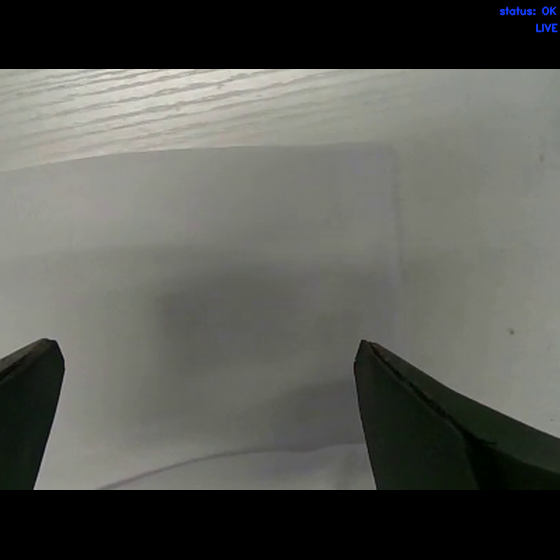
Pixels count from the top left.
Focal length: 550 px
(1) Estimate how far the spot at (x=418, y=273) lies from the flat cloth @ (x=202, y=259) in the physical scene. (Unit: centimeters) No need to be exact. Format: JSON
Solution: {"answer_cm": 8}
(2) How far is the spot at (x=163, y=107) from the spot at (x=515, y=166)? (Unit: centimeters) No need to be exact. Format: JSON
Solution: {"answer_cm": 13}
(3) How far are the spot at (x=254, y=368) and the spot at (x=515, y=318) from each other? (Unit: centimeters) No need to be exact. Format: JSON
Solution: {"answer_cm": 10}
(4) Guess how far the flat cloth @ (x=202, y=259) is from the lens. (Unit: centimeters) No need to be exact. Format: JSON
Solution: {"answer_cm": 21}
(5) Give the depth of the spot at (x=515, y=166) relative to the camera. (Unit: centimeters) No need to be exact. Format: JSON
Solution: {"answer_cm": 20}
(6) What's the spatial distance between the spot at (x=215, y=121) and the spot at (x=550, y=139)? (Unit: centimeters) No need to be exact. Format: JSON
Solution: {"answer_cm": 12}
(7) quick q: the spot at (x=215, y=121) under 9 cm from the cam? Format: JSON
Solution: {"answer": false}
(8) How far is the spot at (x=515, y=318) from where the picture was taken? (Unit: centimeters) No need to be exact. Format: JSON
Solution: {"answer_cm": 22}
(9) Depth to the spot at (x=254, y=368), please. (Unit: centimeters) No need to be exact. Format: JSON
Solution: {"answer_cm": 22}
